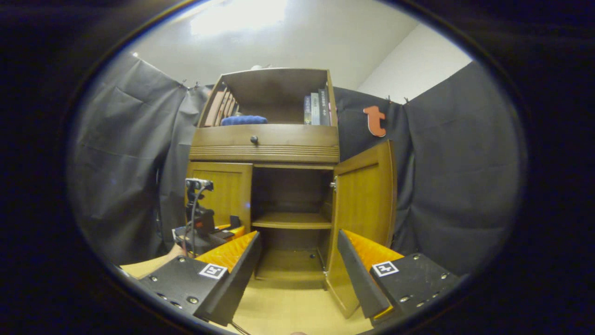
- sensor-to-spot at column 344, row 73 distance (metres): 1.821
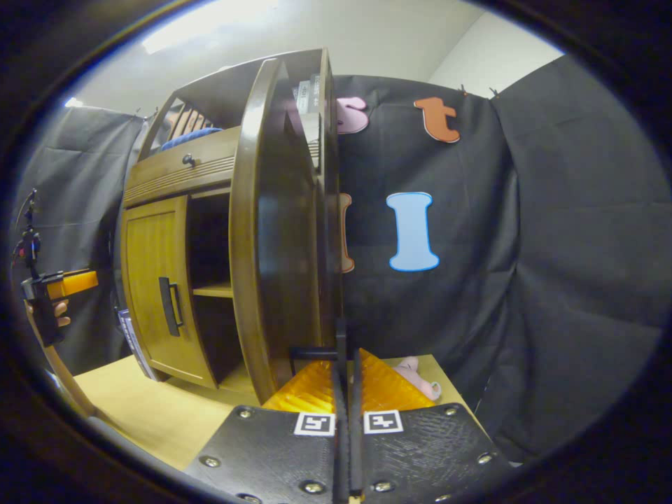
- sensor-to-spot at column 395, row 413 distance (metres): 0.060
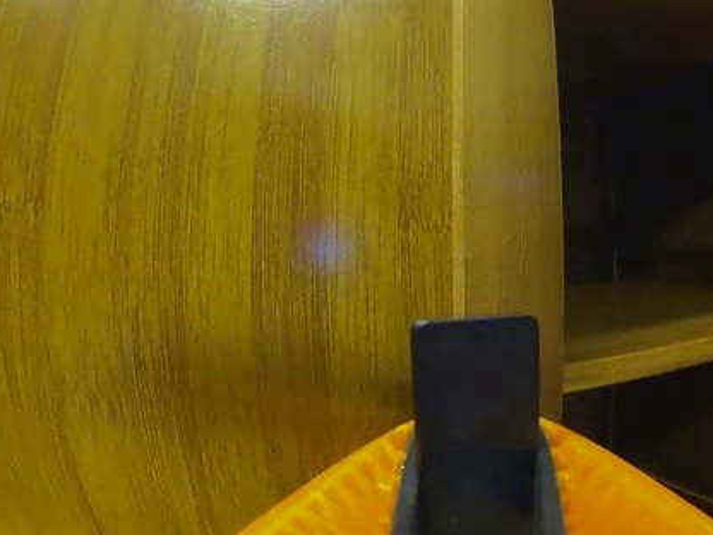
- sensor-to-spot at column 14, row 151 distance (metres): 0.130
